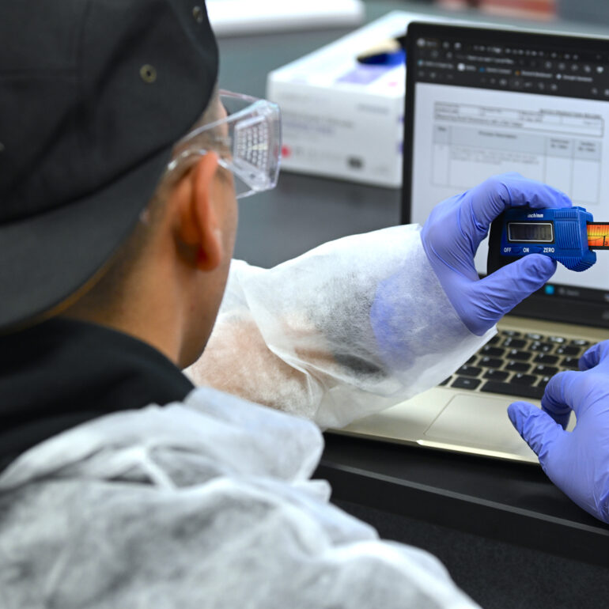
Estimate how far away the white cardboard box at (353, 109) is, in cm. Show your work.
Edge pixels: (281, 167), (442, 20)
Physical span ≈ 27.1 cm
Span in pixels = √((442 - 281)² + (167 - 20)²) = 218 px
Focal length ≈ 1150 px
Depth = focal length × physical span / span in pixels = 1150 × 27.1 / 218 = 143.0 cm
